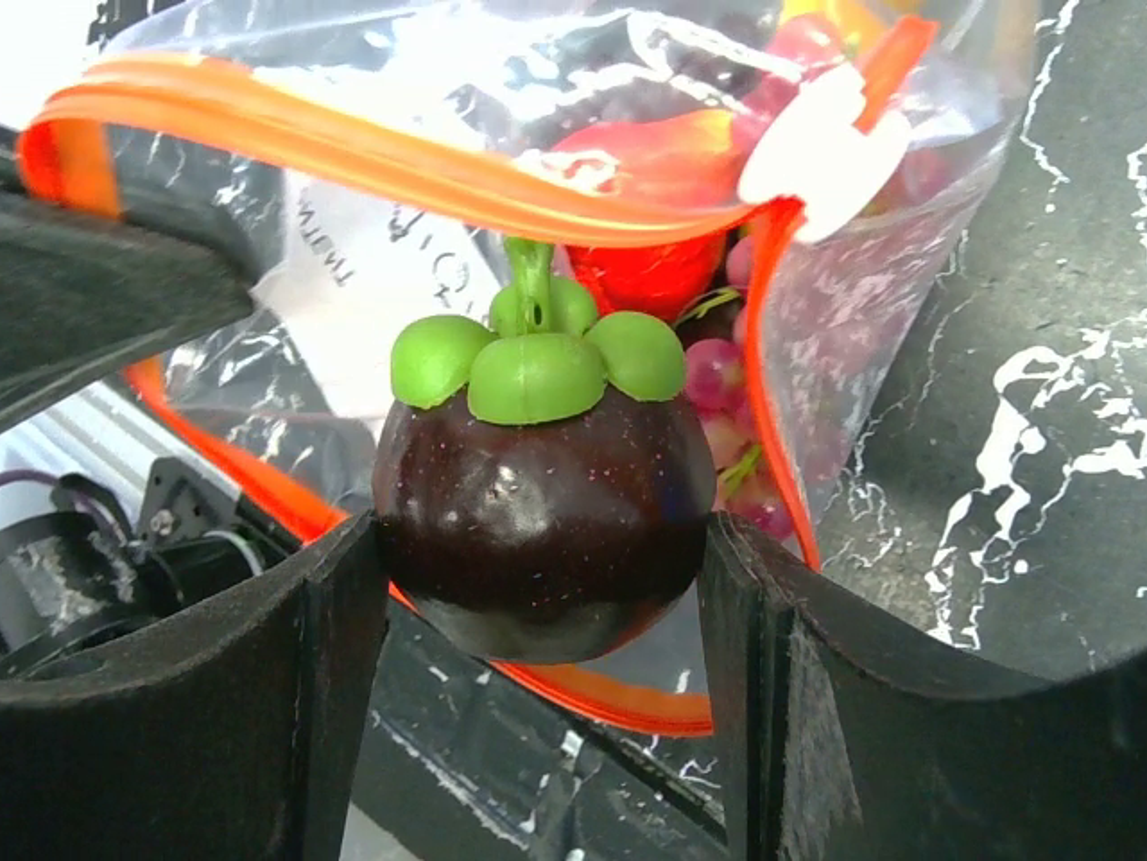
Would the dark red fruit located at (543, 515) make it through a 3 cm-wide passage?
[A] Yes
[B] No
B
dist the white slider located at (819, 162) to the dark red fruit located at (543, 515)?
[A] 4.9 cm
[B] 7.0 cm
B
